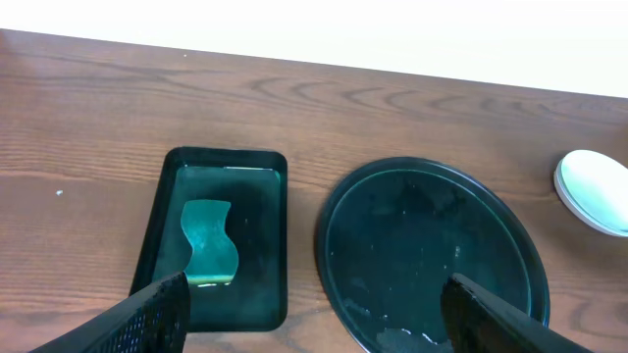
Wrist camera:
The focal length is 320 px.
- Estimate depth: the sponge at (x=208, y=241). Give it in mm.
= 443
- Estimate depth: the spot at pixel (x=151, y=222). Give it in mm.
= 441
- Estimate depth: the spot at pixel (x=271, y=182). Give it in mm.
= 531
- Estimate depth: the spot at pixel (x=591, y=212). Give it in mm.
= 598
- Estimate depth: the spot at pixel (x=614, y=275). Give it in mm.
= 536
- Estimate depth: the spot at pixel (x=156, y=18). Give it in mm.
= 630
